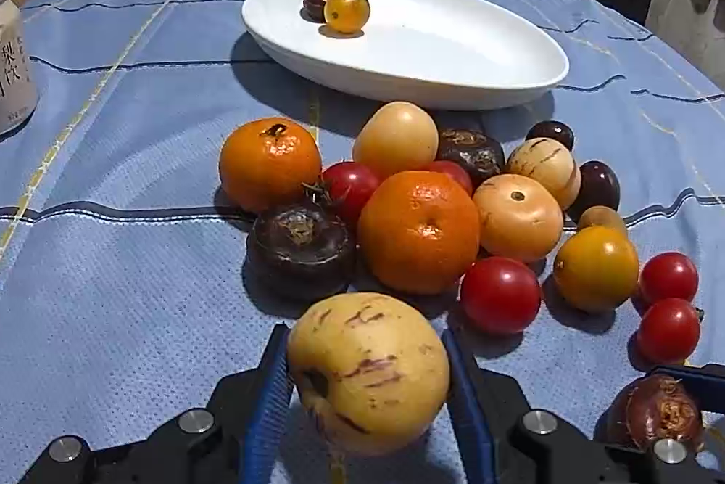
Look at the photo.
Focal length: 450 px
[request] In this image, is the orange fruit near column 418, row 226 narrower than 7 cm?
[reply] Yes.
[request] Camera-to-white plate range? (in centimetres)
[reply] 35.1
